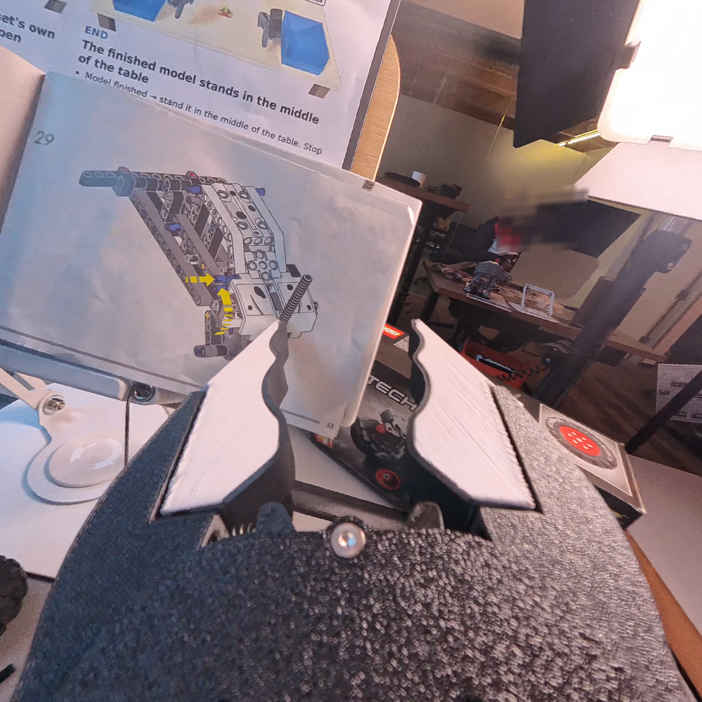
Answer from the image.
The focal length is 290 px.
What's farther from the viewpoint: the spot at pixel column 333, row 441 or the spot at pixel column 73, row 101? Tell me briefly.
The spot at pixel column 333, row 441 lies farther out.

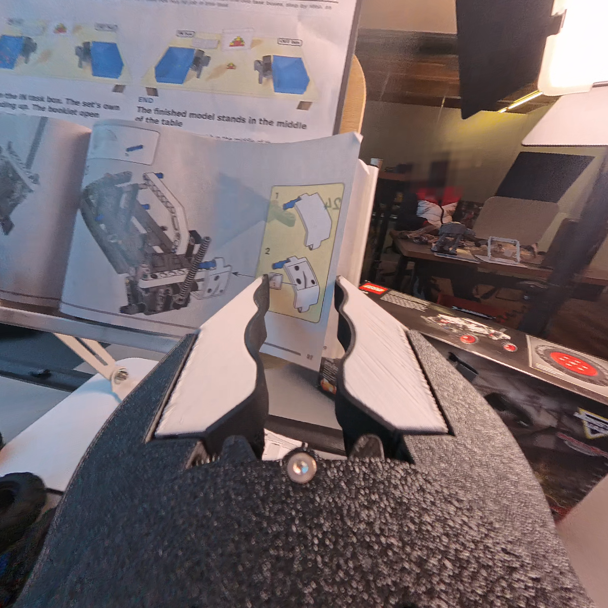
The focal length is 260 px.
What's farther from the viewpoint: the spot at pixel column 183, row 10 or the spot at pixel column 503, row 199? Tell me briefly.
The spot at pixel column 503, row 199 lies farther out.

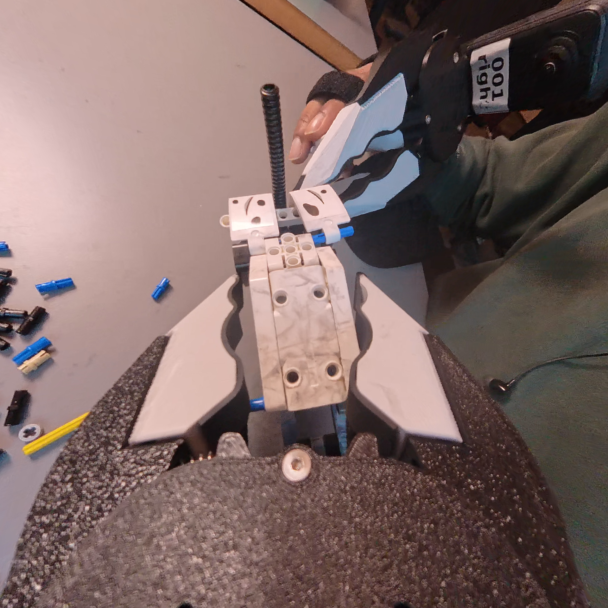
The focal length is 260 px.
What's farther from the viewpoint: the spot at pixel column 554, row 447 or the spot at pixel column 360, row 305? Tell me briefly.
The spot at pixel column 554, row 447 lies farther out.

